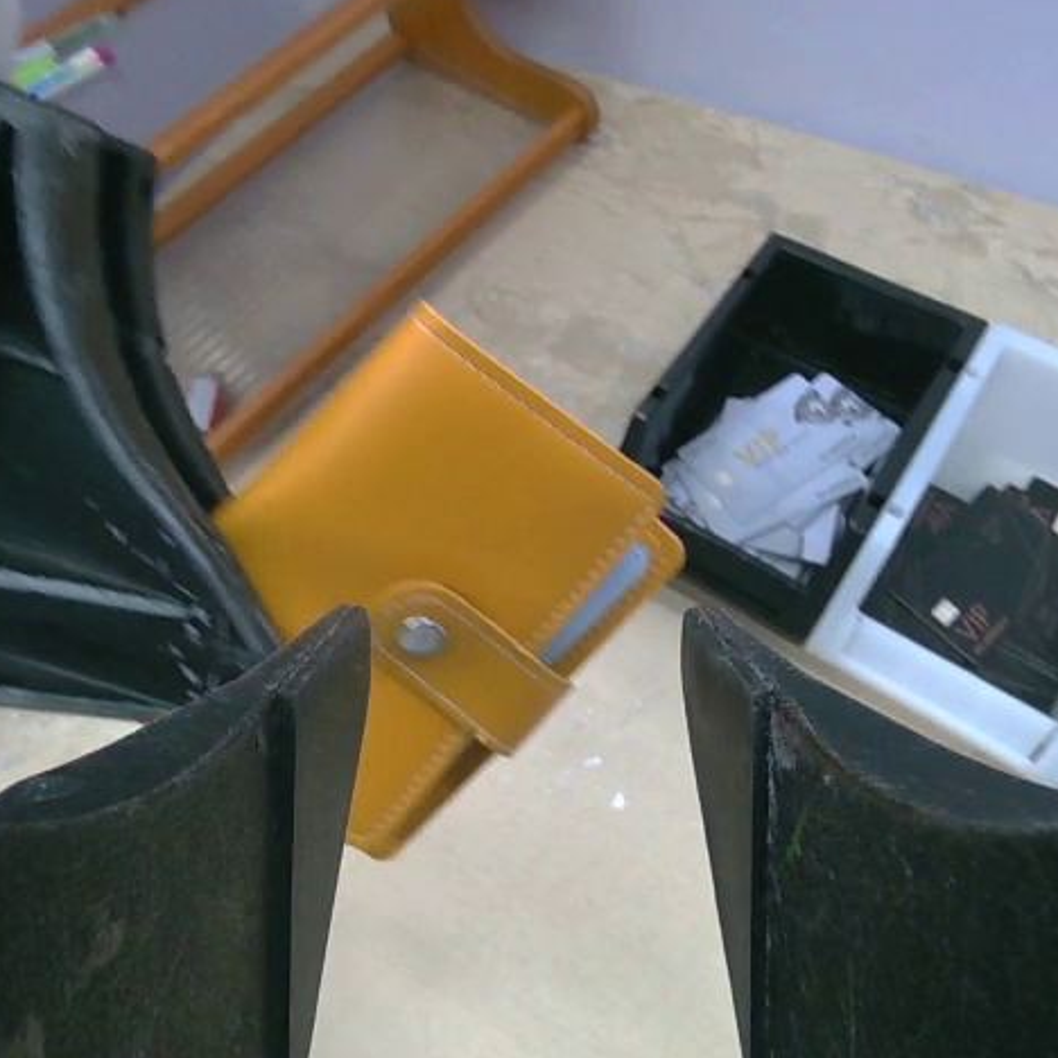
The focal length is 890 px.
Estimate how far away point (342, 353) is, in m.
0.547
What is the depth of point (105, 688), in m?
0.168
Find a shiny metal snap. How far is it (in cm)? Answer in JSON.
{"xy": [421, 636], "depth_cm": 17.6}
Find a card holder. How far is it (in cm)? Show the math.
Pixel: (437, 500)
Opposite edges: (283, 450), (550, 707)
Size in pixels = sqrt((550 - 283)^2 + (707 - 450)^2) = 371 px
Real size: about 7.4 cm
Depth = focal length * real size / size in pixels = 890 * 7.4 / 371 = 17.8 cm
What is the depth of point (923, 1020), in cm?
6.5
